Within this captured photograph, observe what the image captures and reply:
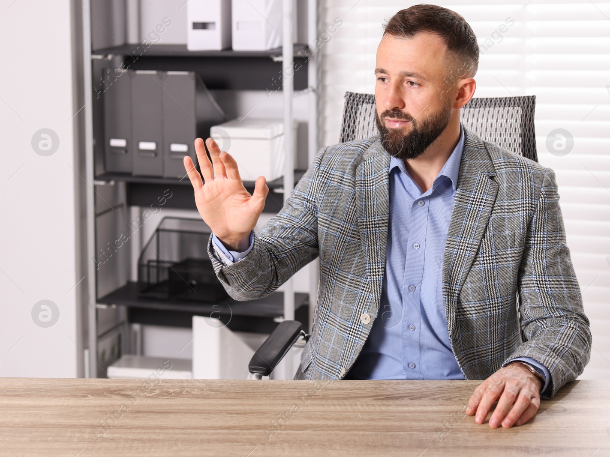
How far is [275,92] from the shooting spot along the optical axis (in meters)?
2.61

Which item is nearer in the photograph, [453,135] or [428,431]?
[428,431]

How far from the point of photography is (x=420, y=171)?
59.0 inches

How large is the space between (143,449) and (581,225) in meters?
2.03

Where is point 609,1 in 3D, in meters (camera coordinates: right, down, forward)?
(1.10, -0.82, 2.30)

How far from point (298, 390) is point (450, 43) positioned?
2.70 feet

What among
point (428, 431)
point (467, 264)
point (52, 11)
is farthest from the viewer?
point (52, 11)

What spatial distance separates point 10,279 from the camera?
2.52 metres

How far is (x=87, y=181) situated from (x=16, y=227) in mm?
341

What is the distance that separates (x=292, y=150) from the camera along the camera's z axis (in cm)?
238

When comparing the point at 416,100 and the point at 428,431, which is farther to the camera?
the point at 416,100

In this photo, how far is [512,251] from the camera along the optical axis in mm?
1369

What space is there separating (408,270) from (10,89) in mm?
1792

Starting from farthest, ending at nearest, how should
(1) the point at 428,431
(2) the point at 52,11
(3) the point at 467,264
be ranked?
1. (2) the point at 52,11
2. (3) the point at 467,264
3. (1) the point at 428,431

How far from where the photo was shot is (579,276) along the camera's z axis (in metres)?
2.47

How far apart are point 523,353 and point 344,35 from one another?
171 centimetres

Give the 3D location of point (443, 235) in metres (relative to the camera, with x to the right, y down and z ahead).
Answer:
(0.31, 0.02, 1.42)

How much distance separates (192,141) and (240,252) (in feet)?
4.07

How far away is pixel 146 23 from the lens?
8.80ft

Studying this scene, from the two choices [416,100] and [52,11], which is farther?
[52,11]

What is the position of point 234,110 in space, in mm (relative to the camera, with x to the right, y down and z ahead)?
(-297, -497, 2683)

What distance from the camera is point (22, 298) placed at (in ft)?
8.29

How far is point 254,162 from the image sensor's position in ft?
7.78
